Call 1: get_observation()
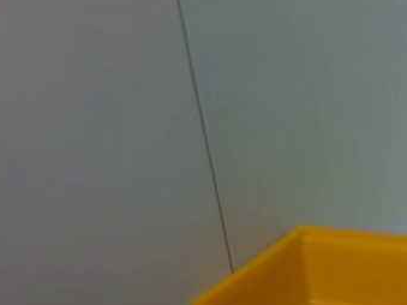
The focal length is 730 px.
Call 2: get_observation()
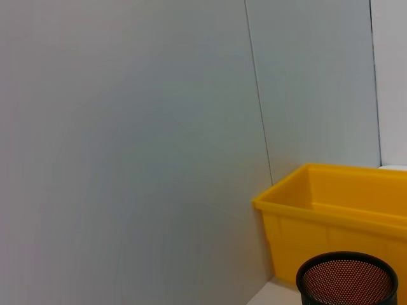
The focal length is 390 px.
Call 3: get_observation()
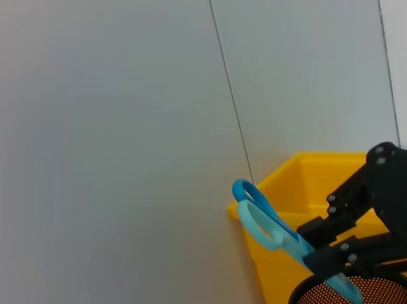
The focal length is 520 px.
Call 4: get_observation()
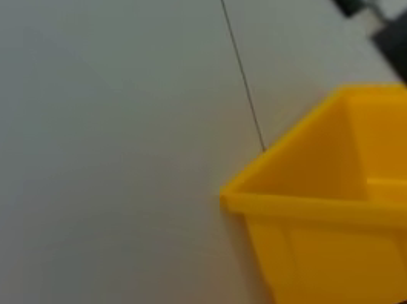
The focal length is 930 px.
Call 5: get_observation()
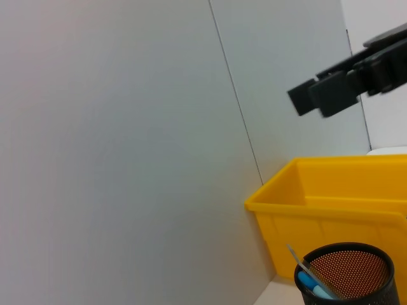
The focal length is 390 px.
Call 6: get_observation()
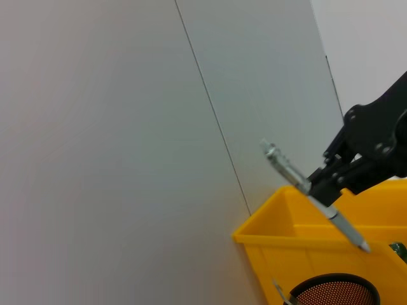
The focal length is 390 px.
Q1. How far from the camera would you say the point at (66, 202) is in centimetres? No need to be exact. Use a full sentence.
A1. The camera's distance to the point at (66, 202) comes out to 32 cm.

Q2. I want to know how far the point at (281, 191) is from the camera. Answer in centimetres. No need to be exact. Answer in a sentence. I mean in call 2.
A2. As far as I can tell, the point at (281, 191) is 51 cm from the camera.

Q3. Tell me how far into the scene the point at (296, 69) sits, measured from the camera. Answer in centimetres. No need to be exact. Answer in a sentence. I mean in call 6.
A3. The estimated depth of the point at (296, 69) from the camera is 67 cm.

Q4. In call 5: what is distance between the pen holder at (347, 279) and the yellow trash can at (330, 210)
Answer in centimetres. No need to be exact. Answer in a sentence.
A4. The estimated distance from the yellow trash can at (330, 210) to the pen holder at (347, 279) is 7 cm.

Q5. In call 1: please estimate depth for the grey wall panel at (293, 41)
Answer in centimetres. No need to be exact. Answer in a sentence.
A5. Relative to the camera, the grey wall panel at (293, 41) sits at a depth of 58 cm.

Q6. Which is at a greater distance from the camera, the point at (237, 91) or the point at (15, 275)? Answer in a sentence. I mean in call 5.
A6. Between the point at (237, 91) and the point at (15, 275), the object deeper in the scene is the point at (237, 91).

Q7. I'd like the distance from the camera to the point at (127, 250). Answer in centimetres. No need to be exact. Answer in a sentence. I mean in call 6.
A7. The z-distance from the camera to the point at (127, 250) is 36 cm.

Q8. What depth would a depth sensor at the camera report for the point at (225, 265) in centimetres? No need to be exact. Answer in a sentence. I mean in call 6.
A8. The picture puts the point at (225, 265) at a depth of 47 cm.

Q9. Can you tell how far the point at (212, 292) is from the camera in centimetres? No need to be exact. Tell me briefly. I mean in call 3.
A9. The point at (212, 292) is at a depth of 47 cm.

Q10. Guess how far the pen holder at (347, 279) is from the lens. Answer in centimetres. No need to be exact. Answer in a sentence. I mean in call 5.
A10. Looking through the camera, the pen holder at (347, 279) is about 37 cm away.

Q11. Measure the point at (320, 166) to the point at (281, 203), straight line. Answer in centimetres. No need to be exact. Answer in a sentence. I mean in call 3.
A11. The straight-line distance between the point at (320, 166) and the point at (281, 203) is 6 cm.

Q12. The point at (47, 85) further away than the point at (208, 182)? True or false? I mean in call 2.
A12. False.

